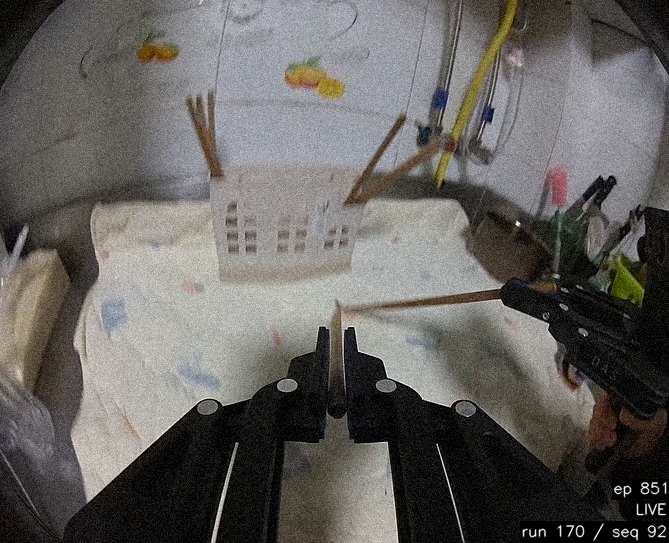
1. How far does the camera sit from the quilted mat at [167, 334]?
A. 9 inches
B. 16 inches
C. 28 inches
A
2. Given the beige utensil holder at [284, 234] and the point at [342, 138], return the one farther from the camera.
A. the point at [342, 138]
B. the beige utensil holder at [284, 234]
A
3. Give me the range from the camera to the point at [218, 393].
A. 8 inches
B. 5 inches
A
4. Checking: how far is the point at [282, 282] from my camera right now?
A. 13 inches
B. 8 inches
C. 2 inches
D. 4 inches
A
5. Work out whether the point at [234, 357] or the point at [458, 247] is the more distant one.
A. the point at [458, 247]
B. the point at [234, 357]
A
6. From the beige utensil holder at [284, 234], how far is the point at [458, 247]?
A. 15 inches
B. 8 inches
A
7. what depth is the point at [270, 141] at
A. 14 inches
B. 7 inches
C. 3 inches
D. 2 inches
A
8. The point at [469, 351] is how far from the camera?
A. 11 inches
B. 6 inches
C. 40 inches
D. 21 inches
A
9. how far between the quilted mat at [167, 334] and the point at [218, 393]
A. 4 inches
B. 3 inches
A
